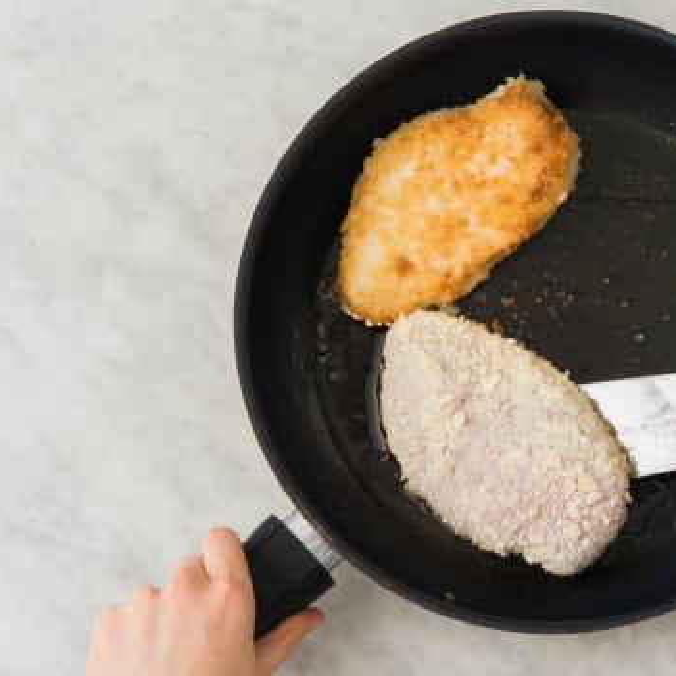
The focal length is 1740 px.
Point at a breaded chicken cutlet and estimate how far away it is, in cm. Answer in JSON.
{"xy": [502, 442], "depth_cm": 76.7}
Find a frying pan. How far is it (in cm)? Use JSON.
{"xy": [550, 296], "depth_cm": 78.6}
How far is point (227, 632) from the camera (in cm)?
72.3
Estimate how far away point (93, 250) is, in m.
0.793
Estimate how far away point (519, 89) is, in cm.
78.0
